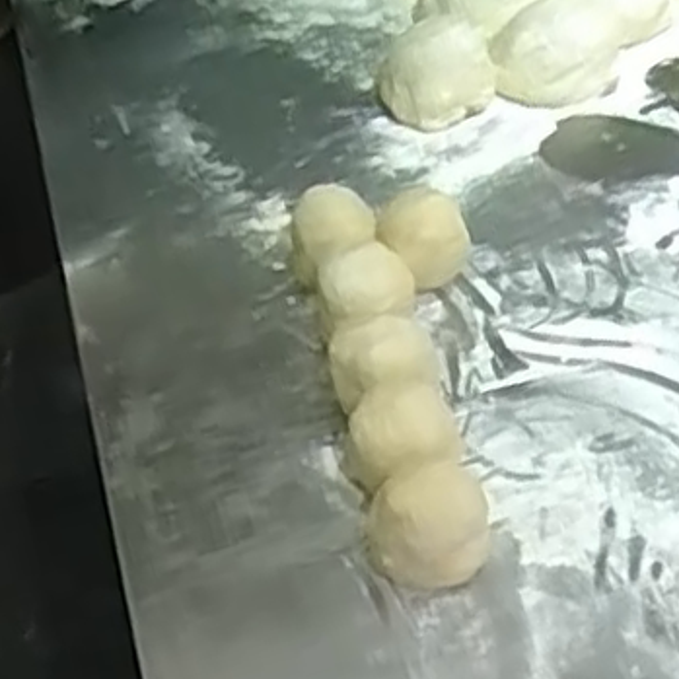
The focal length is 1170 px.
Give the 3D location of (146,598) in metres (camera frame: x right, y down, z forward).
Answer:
(-0.088, 0.119, 0.547)

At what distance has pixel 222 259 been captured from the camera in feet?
2.488

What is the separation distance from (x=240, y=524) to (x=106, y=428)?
0.108m

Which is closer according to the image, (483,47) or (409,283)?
(409,283)

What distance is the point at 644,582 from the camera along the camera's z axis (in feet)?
1.741

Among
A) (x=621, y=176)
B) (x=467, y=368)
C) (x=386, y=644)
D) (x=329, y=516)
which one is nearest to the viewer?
(x=386, y=644)

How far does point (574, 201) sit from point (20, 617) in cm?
93.5

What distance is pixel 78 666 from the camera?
1352 millimetres

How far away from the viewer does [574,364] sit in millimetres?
645

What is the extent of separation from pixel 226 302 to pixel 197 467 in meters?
0.148

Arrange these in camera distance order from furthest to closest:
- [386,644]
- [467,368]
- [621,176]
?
[621,176] > [467,368] > [386,644]

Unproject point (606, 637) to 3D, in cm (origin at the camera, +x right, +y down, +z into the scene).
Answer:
(12.0, 13.5, 51.1)

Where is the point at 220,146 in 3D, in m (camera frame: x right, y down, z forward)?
(-0.079, -0.132, 0.836)

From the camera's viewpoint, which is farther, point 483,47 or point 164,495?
point 483,47

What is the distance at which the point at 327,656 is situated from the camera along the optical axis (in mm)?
520

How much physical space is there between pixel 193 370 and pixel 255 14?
1.330ft

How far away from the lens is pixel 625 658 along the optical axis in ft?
1.645

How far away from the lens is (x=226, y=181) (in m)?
0.808

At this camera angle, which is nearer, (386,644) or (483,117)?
(386,644)

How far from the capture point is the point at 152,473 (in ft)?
1.986

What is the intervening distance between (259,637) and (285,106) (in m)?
0.444

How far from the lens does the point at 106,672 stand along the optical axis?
4.372 ft

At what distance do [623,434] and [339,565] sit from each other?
0.165 metres
